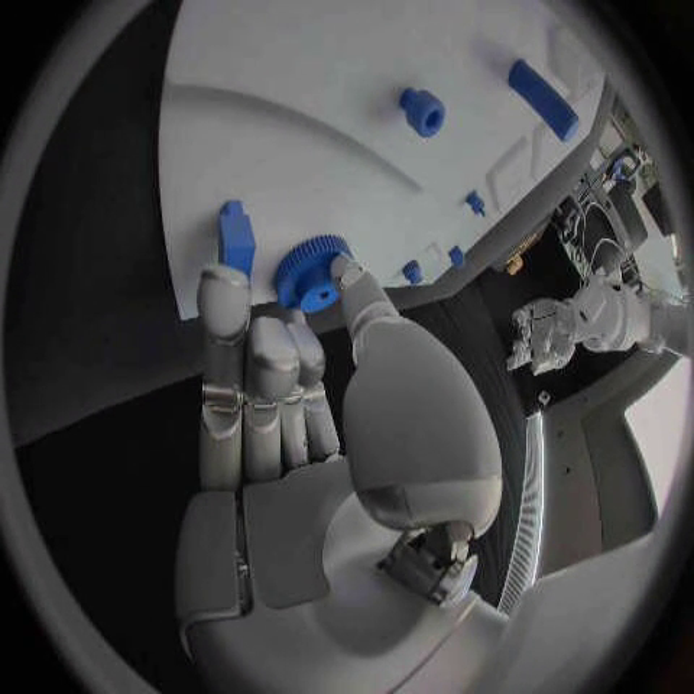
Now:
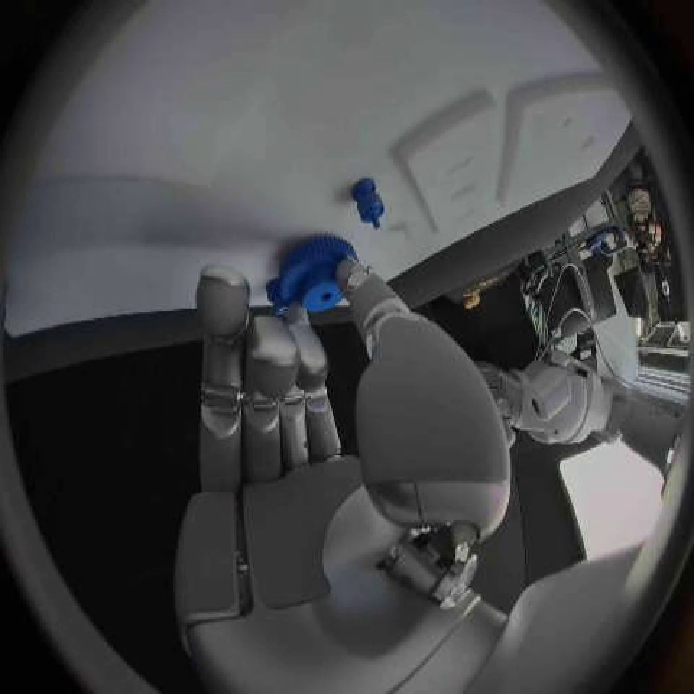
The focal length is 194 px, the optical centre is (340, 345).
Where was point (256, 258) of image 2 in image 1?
[412, 244]
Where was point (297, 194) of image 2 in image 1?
[447, 203]
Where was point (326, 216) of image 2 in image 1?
[452, 213]
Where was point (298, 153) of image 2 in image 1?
[456, 184]
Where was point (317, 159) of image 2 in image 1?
[460, 185]
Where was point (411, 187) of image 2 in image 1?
[489, 189]
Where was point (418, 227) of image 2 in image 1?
[488, 210]
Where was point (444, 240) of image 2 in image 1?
[500, 214]
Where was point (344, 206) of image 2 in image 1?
[461, 206]
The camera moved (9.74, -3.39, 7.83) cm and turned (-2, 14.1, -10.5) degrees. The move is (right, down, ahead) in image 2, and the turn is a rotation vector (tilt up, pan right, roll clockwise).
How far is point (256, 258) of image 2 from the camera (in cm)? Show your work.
Match in image 1: (412, 244)
Lens distortion: too large to triangulate
Depth by eye ≈ 11.5 cm
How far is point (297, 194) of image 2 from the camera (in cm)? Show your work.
Match in image 1: (447, 203)
Lens distortion: too large to triangulate
Depth by eye ≈ 8.1 cm
